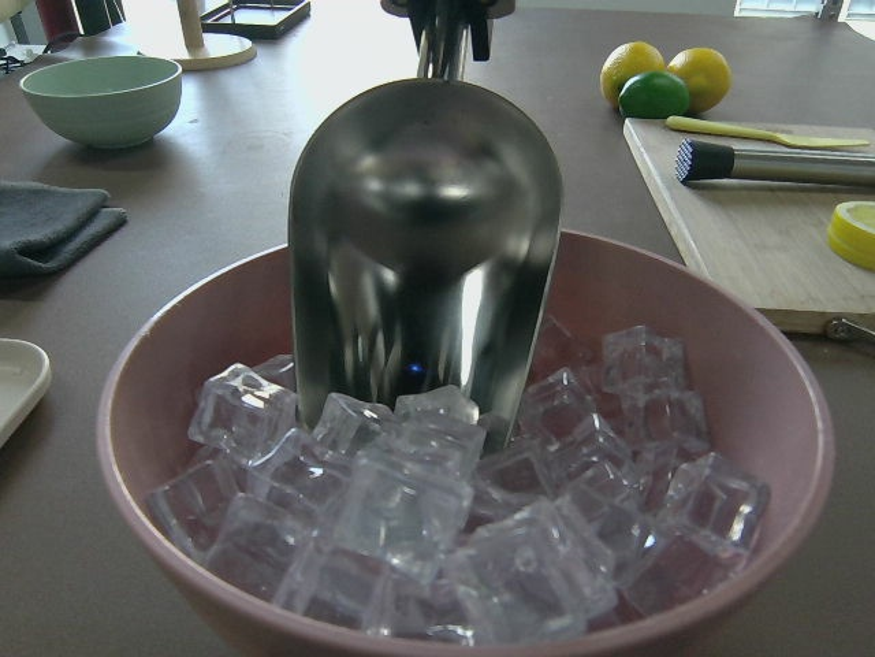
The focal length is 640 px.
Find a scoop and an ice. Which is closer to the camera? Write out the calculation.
Scoop: at (424, 205), depth: about 21.4 cm
Ice: at (263, 560), depth: about 16.6 cm
Depths: 16.6 < 21.4
Closer to the camera: ice
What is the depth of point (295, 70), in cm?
79.1
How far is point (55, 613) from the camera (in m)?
0.226
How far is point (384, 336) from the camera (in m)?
0.222
